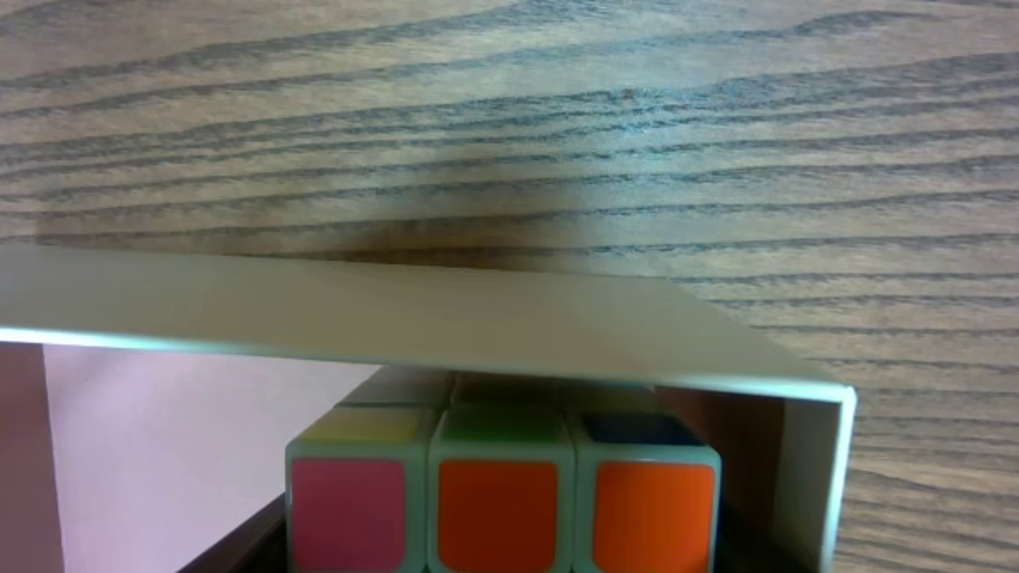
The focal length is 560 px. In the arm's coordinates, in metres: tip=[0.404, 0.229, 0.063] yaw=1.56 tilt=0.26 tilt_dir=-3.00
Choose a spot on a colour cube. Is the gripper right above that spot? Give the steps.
Colour cube: at (500, 474)
Going straight down, the gripper lands at: (492, 508)
Offset right in the picture: about 0.002 m
Offset up in the picture: about 0.018 m
Picture right, in the arm's axes = (cos(yaw), sin(yaw)) = (cos(1.56), sin(1.56)) = (0.011, 1.000)
Picture up, in the arm's axes = (-sin(yaw), cos(yaw)) = (-1.000, 0.011)
Move = offset right * picture right + offset up * picture up = 0.002 * (0.011, 1.000) + 0.018 * (-1.000, 0.011) = (-0.018, 0.002) m
Goal = tip + move = (0.404, 0.229) + (-0.018, 0.002) = (0.386, 0.231) m
Length of the move = sqrt((-0.018)^2 + 0.002^2) = 0.018 m
Lined up (within 0.02 m)? 0.018 < 0.02, so yes
